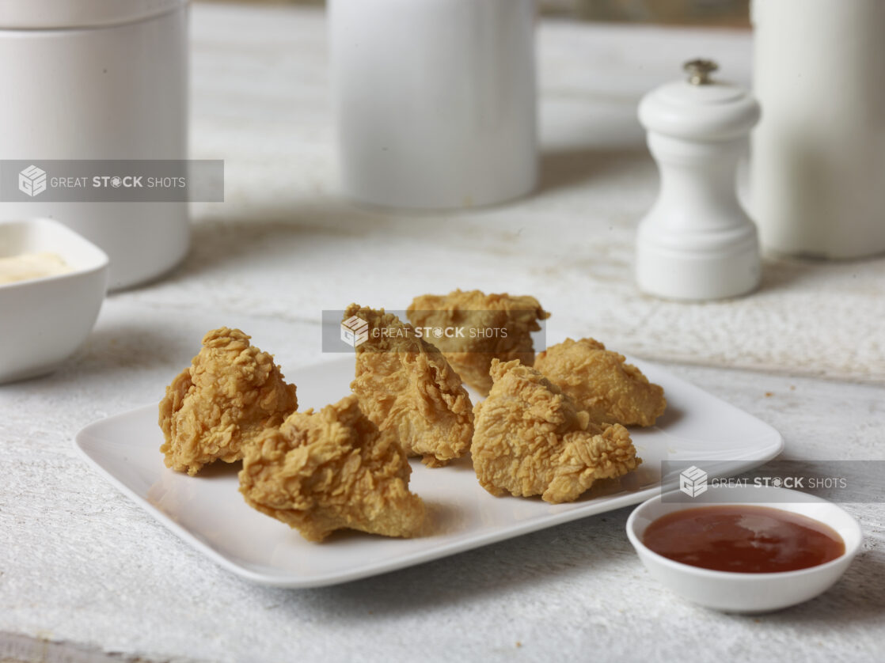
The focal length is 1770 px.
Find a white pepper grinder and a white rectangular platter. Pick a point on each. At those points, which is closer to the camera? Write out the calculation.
White pepper grinder: pixel (698, 191), depth ≈ 83.7 cm
White rectangular platter: pixel (442, 489), depth ≈ 62.1 cm
Comparison: 62.1 < 83.7
Answer: white rectangular platter
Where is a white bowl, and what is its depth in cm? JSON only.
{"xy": [747, 583], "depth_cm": 54.7}
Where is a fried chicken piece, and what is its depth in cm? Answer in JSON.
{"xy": [332, 475], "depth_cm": 57.8}
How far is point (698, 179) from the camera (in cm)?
83.4
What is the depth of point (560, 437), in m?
0.61
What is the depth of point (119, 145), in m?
0.83
